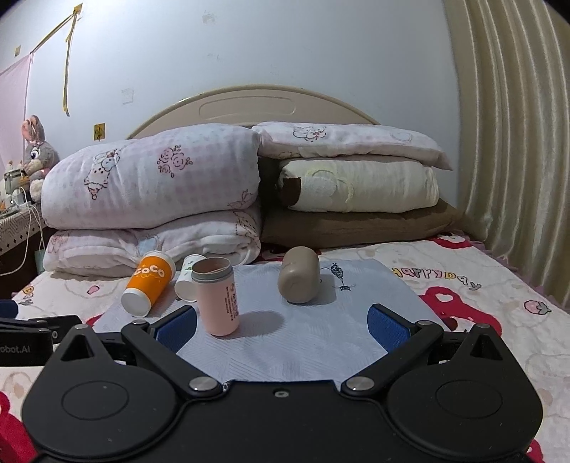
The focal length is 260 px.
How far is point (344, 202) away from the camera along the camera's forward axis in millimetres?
693

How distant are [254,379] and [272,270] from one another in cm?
30.4

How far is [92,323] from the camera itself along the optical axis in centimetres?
42.4

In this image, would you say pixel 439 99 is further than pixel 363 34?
Yes

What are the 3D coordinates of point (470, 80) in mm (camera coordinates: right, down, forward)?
(928, -817, 846)

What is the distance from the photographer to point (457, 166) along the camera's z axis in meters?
1.137

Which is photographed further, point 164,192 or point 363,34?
point 363,34

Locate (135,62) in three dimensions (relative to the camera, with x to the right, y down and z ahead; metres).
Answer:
(-0.706, -0.904, 0.918)

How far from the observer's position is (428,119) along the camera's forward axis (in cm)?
106.2

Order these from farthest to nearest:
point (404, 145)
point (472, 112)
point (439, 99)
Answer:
point (439, 99) > point (472, 112) > point (404, 145)

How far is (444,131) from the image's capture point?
108.3 centimetres

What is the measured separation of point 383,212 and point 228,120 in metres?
0.712

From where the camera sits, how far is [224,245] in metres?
0.594

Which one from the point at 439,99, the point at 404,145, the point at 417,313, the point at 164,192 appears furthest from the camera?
the point at 439,99

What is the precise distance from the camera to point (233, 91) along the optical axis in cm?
95.0

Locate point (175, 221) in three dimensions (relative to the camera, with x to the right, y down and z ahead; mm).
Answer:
(-253, -63, 607)

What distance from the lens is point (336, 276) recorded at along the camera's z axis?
21.92 inches

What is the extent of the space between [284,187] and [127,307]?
19.02 inches

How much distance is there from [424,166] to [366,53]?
71.1 centimetres

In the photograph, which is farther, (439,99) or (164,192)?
(439,99)

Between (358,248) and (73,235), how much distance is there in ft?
2.582

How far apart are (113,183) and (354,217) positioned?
63.5 cm

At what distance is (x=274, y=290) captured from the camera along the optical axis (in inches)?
20.29
